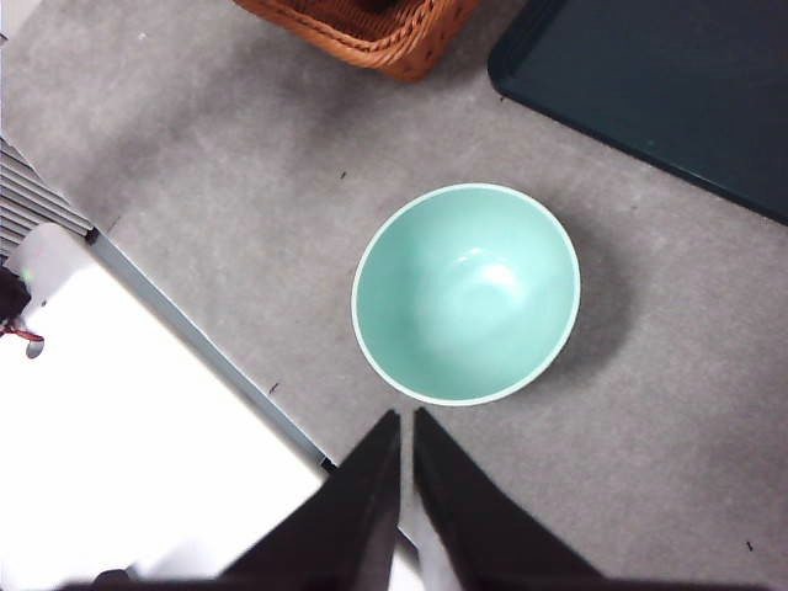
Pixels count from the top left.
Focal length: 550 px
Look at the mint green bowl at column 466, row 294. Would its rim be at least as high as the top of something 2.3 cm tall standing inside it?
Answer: Yep.
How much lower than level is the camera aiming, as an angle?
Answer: 62°.
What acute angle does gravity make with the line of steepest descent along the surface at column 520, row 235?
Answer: 28°.
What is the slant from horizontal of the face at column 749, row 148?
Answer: 1°.
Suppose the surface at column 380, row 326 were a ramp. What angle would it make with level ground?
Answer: 61°.
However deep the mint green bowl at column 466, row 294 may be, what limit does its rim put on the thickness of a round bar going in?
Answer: 11.5 cm.
